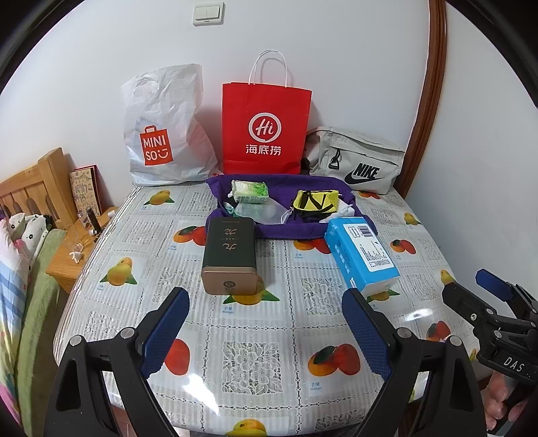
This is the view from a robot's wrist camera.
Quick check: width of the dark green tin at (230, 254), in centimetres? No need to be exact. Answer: ~8 centimetres
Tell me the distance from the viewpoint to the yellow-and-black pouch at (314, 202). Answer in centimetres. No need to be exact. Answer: ~46 centimetres
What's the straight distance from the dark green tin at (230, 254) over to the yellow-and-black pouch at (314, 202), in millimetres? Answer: ~247 millimetres
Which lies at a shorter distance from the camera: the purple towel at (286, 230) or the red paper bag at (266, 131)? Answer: The purple towel
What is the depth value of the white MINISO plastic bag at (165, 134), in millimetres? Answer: ~401 millimetres
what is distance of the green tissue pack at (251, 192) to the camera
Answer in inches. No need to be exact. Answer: ~16 inches
